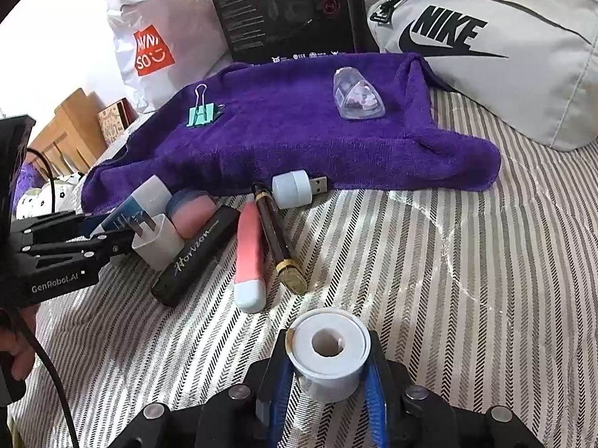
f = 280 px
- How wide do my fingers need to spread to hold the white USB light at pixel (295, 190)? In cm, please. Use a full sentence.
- A gripper closing on the white USB light at pixel (295, 190) needs an opening of about 2.4 centimeters.
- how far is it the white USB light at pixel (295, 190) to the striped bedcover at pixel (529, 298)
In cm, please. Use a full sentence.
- The real-world distance between the white USB light at pixel (295, 190) and the striped bedcover at pixel (529, 298) is approximately 15.2 centimeters.
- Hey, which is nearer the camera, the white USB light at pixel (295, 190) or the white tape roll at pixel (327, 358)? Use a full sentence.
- Between the white USB light at pixel (295, 190) and the white tape roll at pixel (327, 358), the lens is nearest to the white tape roll.
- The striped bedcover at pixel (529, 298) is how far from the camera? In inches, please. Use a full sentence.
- In camera coordinates, the striped bedcover at pixel (529, 298) has a depth of 4.9 inches.
